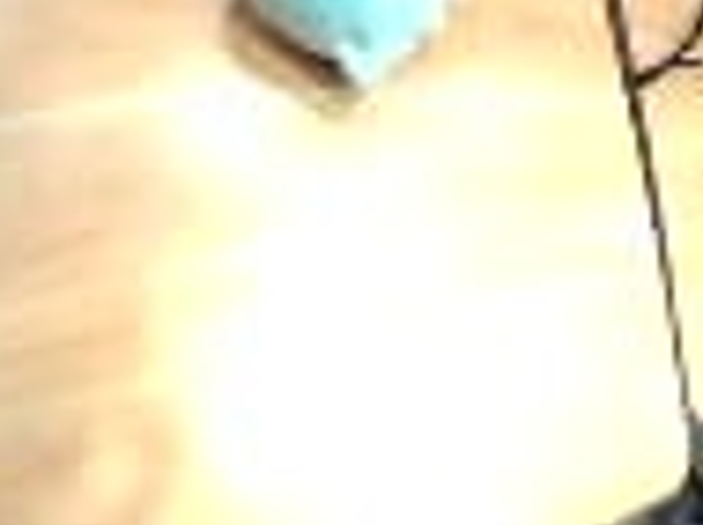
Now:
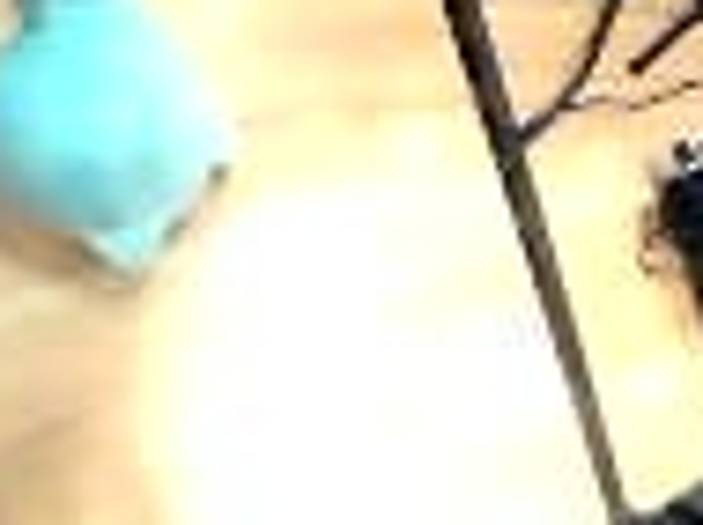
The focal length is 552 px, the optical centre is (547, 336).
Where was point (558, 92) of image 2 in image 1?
[668, 51]
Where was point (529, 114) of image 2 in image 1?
[644, 62]
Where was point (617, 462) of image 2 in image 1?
[688, 369]
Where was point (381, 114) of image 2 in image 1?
[541, 29]
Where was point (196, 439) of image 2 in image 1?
[373, 241]
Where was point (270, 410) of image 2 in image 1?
[436, 232]
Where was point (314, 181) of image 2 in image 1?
[489, 68]
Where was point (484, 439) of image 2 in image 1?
[594, 302]
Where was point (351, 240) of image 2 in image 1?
[513, 119]
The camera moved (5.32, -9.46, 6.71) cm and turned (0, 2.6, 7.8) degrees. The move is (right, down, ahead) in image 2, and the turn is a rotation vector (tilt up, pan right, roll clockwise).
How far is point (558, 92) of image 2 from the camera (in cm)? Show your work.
In image 1: (668, 51)
Lens distortion: too large to triangulate
Depth: about 48.9 cm
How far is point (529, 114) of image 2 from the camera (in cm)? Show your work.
In image 1: (644, 62)
Lens distortion: too large to triangulate
Depth: about 46.4 cm
